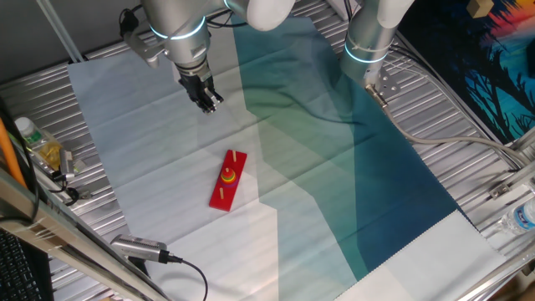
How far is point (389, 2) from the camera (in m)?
0.886
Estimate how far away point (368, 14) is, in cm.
96.1
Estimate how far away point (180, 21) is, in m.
0.647
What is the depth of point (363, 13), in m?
0.976
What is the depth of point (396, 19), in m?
0.966
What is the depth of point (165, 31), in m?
0.665
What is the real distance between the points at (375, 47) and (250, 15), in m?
0.529
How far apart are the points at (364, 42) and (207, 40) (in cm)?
47.6
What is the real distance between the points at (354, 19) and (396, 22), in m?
0.110
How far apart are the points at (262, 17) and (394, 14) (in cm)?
46.7
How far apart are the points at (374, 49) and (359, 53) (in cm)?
4.3
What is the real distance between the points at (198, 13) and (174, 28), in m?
0.051
